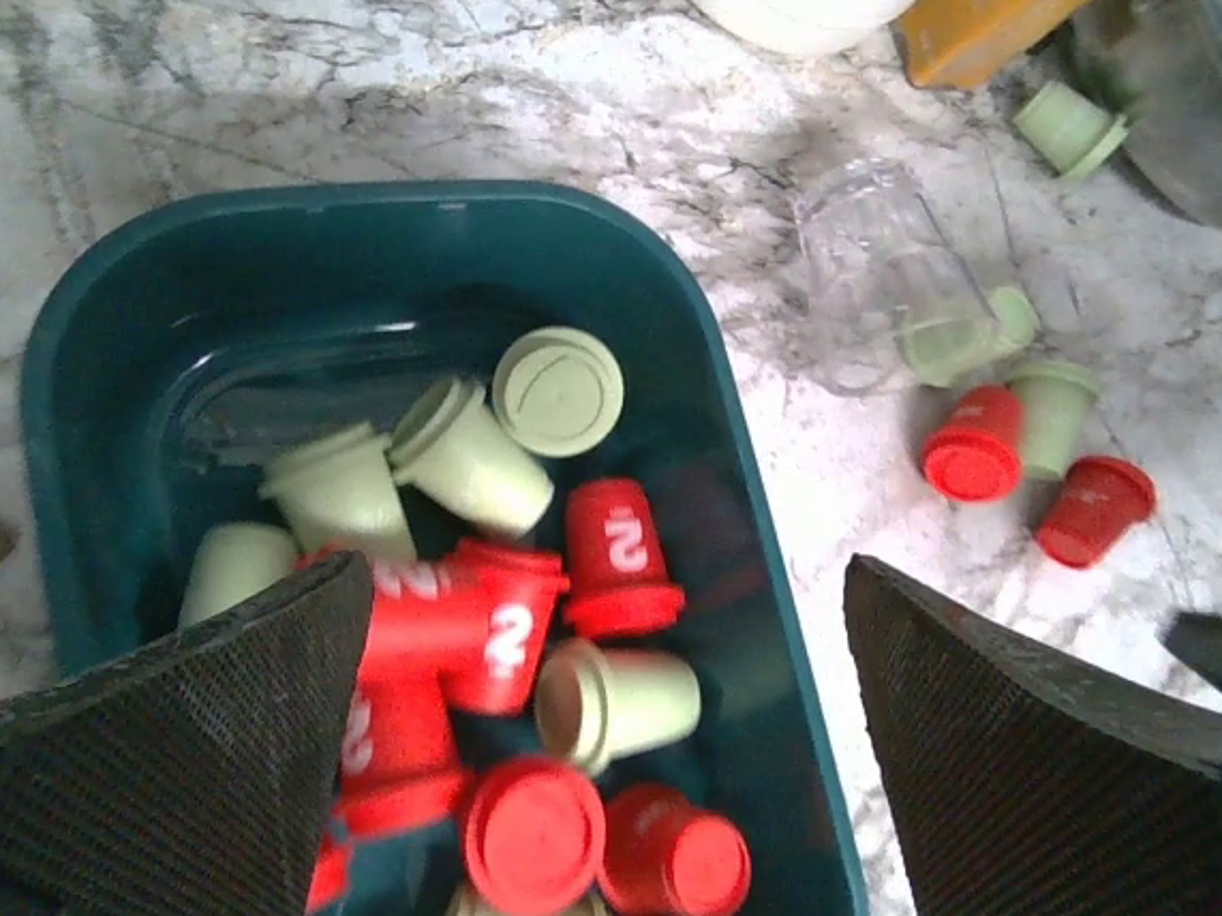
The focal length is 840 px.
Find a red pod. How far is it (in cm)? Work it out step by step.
Location: (625, 596)
Edge pixels: (624, 480), (624, 634)
Span in the image = 634 - 480 = 154 px
Physical span ≈ 4.6 cm
Depth = focal length * physical span / span in the image = 840 * 4.6 / 154 = 25.1 cm
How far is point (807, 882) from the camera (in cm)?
22.4
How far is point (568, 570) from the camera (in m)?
0.260
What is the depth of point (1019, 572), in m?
0.350
